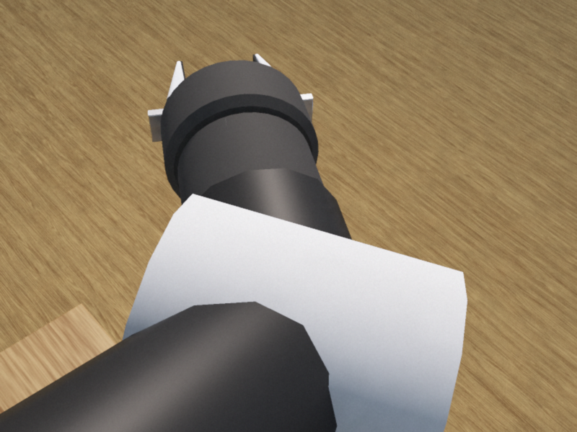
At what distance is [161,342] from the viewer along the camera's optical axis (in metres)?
0.20

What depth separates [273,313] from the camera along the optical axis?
0.722 ft

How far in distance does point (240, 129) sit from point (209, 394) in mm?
163

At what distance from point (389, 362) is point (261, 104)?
0.525 ft

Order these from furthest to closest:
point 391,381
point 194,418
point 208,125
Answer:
1. point 208,125
2. point 391,381
3. point 194,418

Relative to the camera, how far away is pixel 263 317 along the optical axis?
0.711 feet

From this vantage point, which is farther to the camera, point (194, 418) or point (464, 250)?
point (464, 250)

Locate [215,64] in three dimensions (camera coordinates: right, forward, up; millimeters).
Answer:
(-39, 349, 80)

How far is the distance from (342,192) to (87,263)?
30.08 inches

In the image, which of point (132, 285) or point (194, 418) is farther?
point (132, 285)

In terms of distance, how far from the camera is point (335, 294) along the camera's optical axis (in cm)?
22.7

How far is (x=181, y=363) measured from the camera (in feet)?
0.61

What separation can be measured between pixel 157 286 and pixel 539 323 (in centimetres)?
172.2

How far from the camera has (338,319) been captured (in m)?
0.22

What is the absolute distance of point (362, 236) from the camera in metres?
1.89

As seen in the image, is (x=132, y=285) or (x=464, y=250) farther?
(x=464, y=250)

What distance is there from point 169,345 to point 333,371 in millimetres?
56

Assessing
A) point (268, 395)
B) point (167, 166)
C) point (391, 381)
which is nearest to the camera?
point (268, 395)

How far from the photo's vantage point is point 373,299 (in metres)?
0.23

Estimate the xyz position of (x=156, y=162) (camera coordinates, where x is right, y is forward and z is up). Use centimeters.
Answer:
(-39.4, 197.3, 16.0)

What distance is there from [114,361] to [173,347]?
1.7 centimetres

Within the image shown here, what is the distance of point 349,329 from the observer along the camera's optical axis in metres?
0.22

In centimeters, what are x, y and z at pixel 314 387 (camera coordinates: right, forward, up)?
(0.8, 20.8, -5.4)
